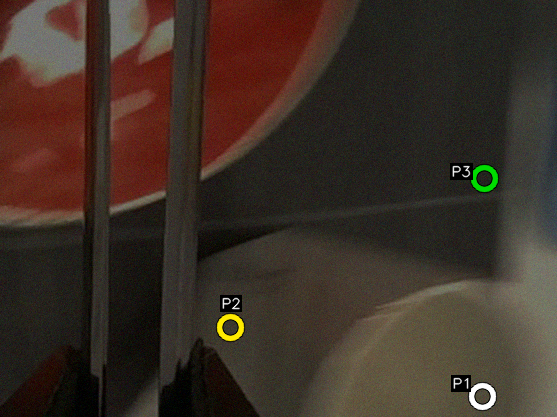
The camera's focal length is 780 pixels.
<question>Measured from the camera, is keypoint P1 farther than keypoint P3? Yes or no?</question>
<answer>No.</answer>
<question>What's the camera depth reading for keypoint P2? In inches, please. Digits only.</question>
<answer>9.5</answer>
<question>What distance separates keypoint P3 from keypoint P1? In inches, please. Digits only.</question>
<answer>6.1</answer>
